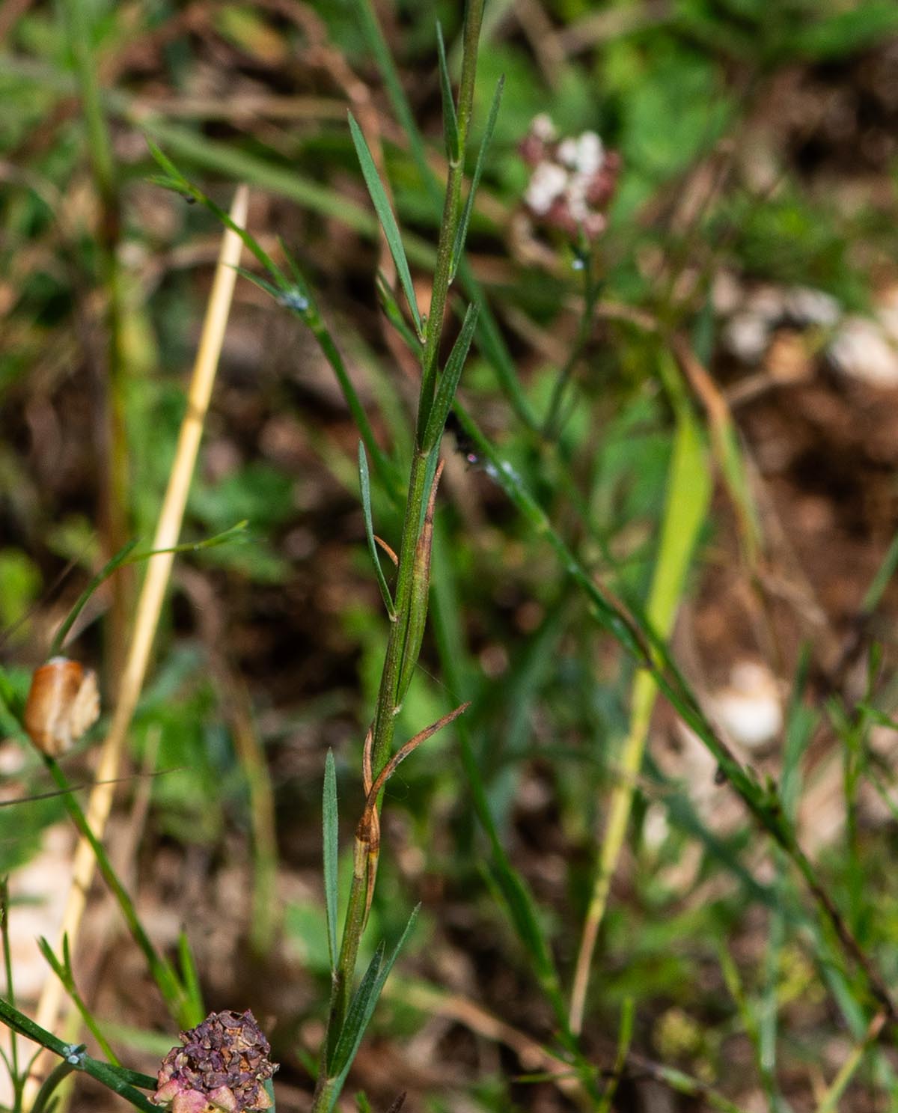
How far back from the lens is the grass blade at (646, 689)? Around 8.5 in.
How far is the dry yellow straw stem at (153, 593) to the grass blade at (646, 689)? approx 2.3 in
Report the depth value at the dry yellow straw stem at (153, 593). It's roughly 8.2 in from the lens.
